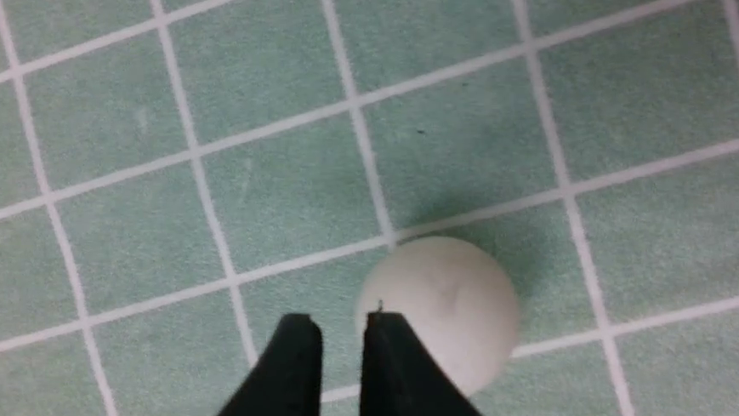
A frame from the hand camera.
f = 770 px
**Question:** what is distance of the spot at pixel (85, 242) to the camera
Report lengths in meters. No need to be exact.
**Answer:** 0.23

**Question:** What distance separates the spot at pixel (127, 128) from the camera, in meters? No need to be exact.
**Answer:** 0.22

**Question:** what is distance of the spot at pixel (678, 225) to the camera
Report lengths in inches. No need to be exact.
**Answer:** 8

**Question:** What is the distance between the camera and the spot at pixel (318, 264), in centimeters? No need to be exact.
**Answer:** 22

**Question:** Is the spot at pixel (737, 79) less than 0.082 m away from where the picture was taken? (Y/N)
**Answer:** N

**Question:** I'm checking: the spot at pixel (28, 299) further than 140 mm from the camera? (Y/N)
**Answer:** Y

